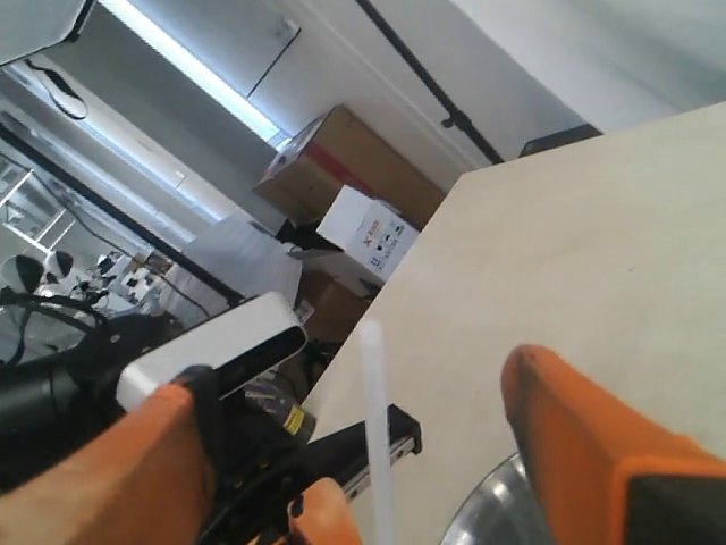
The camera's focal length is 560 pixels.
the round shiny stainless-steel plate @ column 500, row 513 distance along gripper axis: 0.246 m
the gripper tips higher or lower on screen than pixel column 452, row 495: higher
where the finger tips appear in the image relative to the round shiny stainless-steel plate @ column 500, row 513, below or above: above
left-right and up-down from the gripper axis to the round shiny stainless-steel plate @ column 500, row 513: 0.112 m to the right, 0.281 m down
